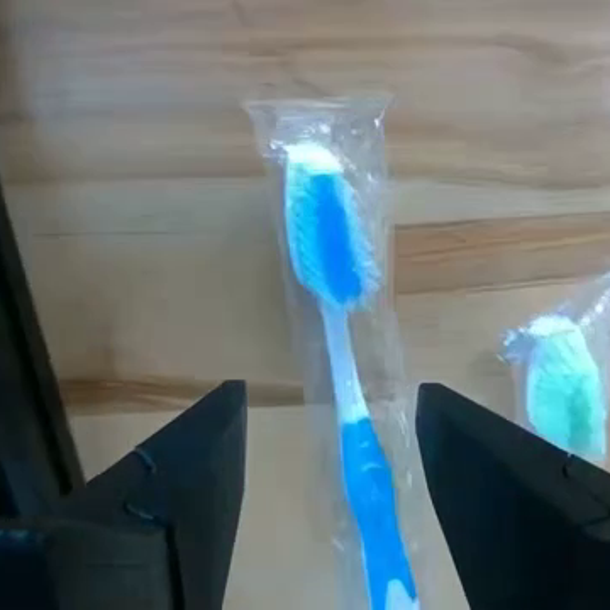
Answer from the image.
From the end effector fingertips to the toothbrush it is 3.1 centimeters.
